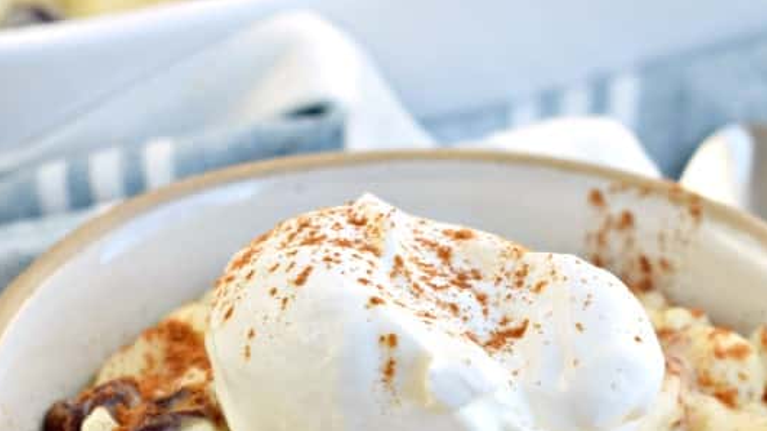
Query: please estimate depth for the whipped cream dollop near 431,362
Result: About 38.9 centimeters from the camera.
